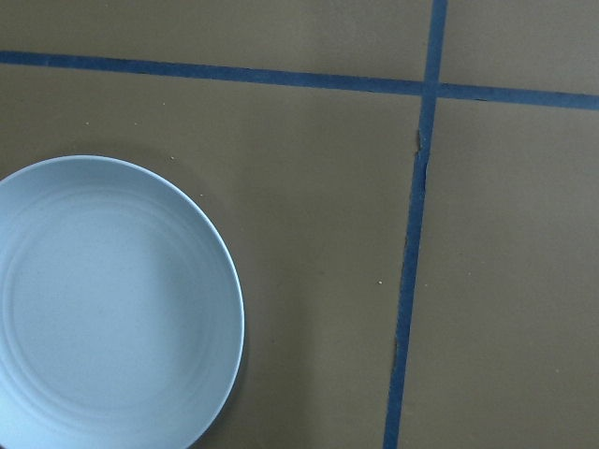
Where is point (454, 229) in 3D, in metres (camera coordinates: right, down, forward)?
(0.110, 0.005, 0.306)

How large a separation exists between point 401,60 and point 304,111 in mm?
77

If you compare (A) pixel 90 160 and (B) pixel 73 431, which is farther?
(B) pixel 73 431

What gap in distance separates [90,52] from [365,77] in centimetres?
20.5

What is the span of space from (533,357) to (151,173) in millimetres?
298

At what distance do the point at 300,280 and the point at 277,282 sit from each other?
0.68 inches

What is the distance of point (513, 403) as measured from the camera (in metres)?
0.307

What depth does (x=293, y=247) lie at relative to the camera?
12.38 inches

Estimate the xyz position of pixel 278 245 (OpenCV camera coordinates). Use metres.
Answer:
(-0.015, 0.017, 0.315)

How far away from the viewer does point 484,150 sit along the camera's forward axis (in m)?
0.303

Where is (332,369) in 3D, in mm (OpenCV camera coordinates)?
(24, 108, 316)

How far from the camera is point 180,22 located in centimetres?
31.6

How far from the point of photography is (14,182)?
301mm

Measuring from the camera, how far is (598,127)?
0.297 m

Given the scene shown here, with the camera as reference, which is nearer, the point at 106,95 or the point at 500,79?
the point at 500,79

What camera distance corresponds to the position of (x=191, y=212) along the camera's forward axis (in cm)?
29.9

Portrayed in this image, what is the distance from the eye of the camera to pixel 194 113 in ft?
1.038

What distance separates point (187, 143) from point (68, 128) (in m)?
0.092

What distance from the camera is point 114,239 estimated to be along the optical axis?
316mm

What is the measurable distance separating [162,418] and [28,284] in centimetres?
14.0
